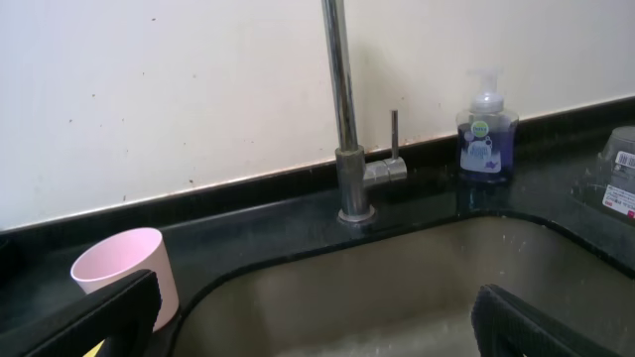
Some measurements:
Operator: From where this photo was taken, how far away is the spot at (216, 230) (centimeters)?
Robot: 47.0 centimeters, roughly.
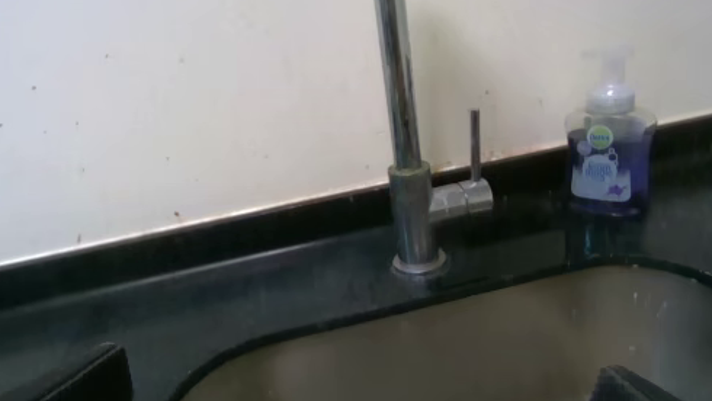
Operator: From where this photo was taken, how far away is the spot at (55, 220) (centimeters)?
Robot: 47.8 centimeters, roughly.
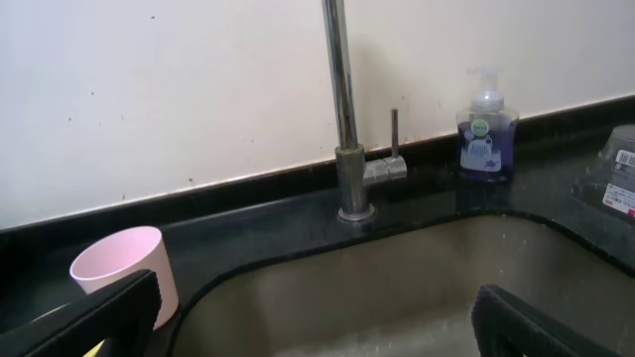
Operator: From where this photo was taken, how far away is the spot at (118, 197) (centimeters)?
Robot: 48.7 centimeters, roughly.
